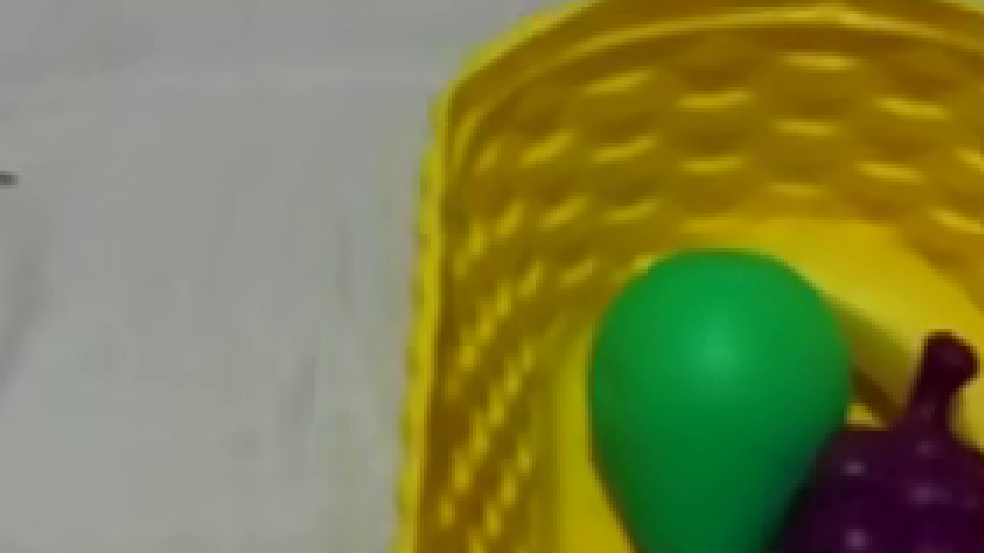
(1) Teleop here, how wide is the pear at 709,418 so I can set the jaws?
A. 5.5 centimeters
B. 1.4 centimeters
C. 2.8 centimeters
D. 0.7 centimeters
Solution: A.
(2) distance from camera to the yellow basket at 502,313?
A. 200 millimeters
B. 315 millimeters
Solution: B.
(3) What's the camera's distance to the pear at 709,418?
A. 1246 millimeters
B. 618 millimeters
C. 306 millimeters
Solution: C.
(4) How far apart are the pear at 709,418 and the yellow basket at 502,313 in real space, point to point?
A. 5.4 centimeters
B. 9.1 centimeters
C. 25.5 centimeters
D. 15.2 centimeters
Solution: A.
